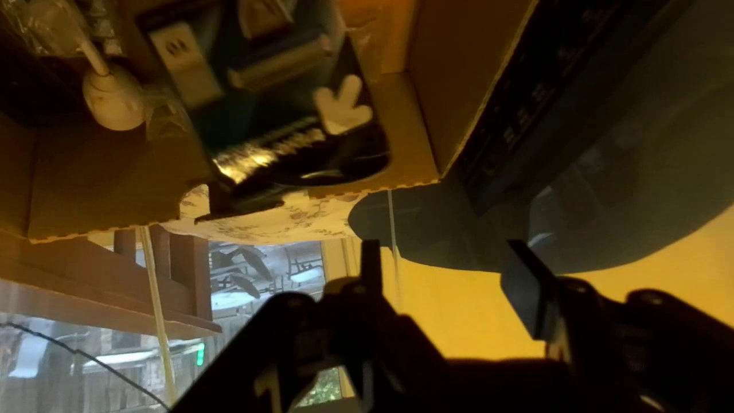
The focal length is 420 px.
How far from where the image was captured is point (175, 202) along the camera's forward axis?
0.29 meters

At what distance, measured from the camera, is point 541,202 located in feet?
0.95

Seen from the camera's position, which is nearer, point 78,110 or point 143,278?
point 78,110

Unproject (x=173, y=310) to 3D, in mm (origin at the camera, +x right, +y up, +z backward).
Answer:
(-267, -137, -573)

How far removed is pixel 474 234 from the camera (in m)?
0.35

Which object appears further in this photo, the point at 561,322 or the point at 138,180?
the point at 138,180

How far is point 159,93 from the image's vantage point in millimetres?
278

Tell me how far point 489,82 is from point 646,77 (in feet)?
0.22

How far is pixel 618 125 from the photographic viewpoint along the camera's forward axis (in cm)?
20.7

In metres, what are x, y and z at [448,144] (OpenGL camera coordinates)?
(0.053, 0.044, -0.283)

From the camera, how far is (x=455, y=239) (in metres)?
0.37

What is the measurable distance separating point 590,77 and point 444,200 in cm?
18.6

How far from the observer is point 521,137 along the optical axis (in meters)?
0.23

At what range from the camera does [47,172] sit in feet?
0.94

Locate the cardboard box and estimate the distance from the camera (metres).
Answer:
(461, 63), 0.240 metres

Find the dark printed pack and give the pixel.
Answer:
[257, 109]

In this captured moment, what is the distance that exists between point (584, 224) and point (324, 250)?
711 mm

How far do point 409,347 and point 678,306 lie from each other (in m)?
0.08

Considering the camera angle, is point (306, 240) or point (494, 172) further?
point (306, 240)
